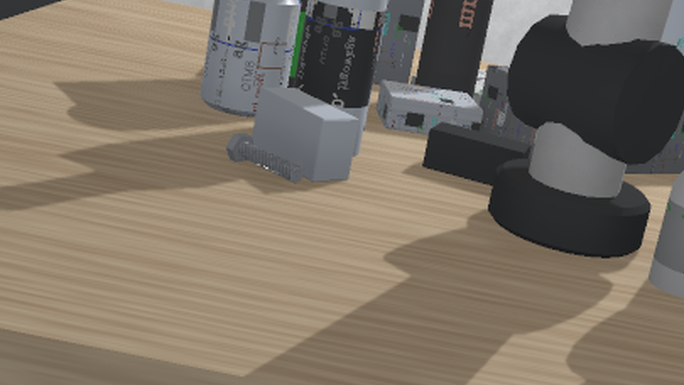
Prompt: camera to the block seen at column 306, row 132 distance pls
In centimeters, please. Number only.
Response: 71.7

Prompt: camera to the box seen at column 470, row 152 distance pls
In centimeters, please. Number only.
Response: 78.6

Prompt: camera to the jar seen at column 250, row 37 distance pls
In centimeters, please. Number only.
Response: 82.6

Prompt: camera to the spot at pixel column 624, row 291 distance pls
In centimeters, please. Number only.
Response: 62.1

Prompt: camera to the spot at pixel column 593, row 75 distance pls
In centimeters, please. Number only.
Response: 64.1

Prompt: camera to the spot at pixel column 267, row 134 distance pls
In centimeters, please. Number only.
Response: 75.5

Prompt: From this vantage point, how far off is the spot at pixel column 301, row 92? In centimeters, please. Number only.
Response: 76.9

